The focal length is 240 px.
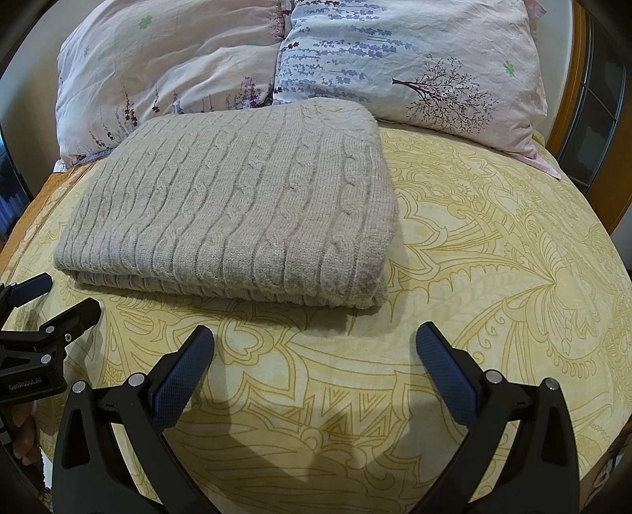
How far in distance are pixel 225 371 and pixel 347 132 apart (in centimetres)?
15.1

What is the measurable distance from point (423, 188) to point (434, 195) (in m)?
0.012

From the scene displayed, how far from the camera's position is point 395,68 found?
0.212 m

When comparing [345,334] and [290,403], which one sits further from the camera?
[345,334]

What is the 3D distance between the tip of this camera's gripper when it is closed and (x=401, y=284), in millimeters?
51

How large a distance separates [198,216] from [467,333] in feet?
0.507

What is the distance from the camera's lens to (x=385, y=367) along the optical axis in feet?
0.334

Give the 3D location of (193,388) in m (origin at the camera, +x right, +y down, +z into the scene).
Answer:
(-0.050, 0.054, 0.080)

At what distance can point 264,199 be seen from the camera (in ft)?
0.382

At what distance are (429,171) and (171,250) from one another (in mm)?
218

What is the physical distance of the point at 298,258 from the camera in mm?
89

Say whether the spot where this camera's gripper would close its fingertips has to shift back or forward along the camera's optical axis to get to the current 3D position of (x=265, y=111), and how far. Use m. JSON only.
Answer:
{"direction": "forward", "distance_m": 0.058}

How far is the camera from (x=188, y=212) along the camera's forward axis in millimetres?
115

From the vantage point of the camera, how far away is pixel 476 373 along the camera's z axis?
6.4 cm

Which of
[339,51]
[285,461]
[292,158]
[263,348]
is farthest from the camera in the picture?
[339,51]

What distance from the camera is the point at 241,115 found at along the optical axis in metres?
0.177

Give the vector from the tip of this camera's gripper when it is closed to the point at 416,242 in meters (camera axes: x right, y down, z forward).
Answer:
(0.064, -0.046, 0.019)

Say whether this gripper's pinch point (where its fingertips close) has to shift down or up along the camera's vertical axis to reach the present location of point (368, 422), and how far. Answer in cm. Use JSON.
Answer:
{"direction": "down", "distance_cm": 3.7}

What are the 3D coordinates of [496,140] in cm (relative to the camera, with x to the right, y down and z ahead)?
(25.5, -16.4, 24.3)

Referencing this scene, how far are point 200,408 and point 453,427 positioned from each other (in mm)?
121

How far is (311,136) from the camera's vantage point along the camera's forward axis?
0.467 feet

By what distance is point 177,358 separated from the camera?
7.6 centimetres

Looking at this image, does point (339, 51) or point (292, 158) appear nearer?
point (292, 158)

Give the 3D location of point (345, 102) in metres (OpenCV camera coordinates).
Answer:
(0.028, -0.145, 0.196)

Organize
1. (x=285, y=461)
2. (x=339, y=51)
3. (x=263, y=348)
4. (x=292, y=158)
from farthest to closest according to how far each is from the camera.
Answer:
(x=339, y=51) > (x=292, y=158) > (x=263, y=348) > (x=285, y=461)

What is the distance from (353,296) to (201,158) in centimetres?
12.5

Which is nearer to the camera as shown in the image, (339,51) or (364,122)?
(364,122)
